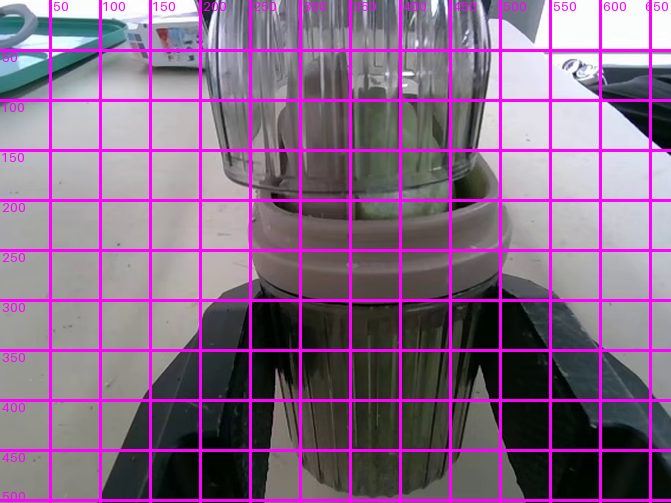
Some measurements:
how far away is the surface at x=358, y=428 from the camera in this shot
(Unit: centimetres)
8.5 centimetres
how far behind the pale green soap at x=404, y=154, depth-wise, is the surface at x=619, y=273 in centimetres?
12.0 centimetres
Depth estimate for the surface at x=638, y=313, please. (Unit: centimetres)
16.7 centimetres
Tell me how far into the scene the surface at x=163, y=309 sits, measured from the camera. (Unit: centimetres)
16.8 centimetres
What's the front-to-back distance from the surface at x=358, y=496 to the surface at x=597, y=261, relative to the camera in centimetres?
9.2 centimetres
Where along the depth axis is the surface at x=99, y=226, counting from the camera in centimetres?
21.2 centimetres
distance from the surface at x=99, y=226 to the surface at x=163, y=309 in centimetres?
7.1 centimetres
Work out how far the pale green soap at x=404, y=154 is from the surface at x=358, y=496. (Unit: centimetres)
7.3 centimetres
